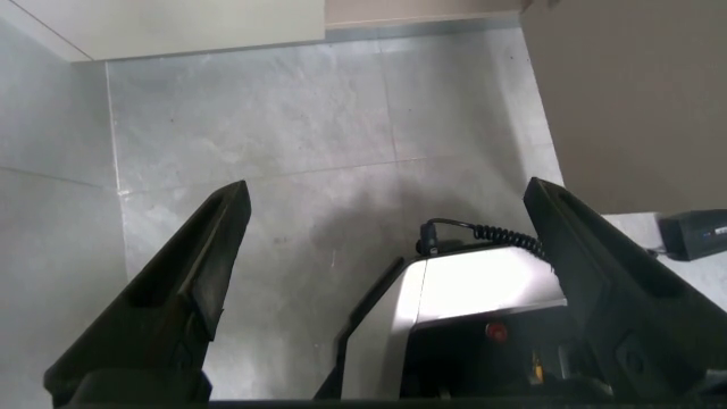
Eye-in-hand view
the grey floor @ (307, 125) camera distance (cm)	75.2
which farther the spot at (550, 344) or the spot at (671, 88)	spot at (550, 344)
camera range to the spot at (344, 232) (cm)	75.3
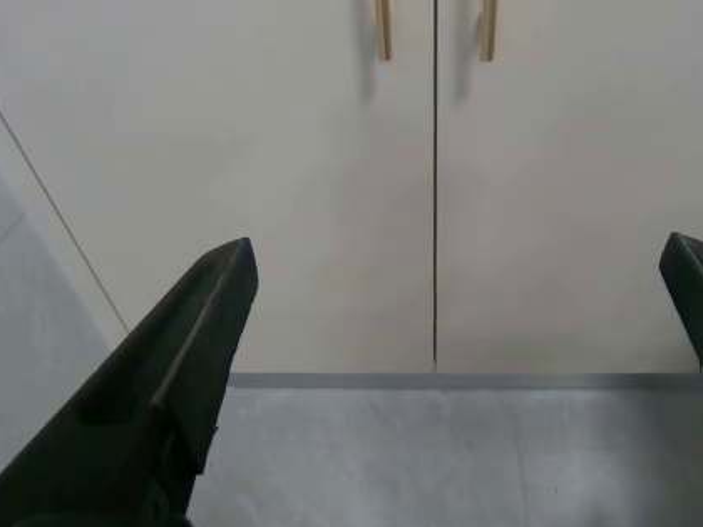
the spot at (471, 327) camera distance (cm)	65.4
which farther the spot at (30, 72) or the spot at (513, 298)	spot at (513, 298)
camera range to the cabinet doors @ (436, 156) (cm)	50.3
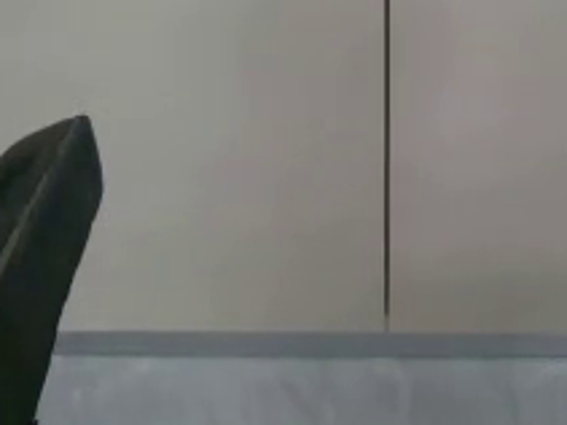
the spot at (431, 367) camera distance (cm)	82.7
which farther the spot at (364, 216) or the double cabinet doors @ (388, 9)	spot at (364, 216)
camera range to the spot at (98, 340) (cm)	84.7
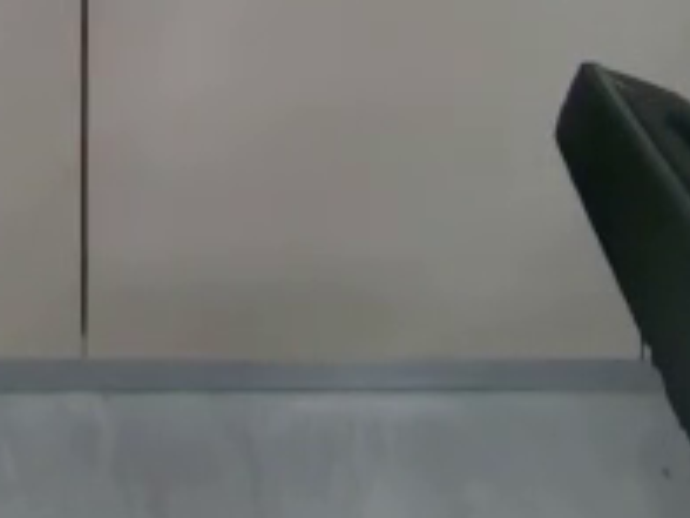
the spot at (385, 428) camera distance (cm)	85.3
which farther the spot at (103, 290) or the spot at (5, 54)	spot at (103, 290)
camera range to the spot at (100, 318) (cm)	69.8
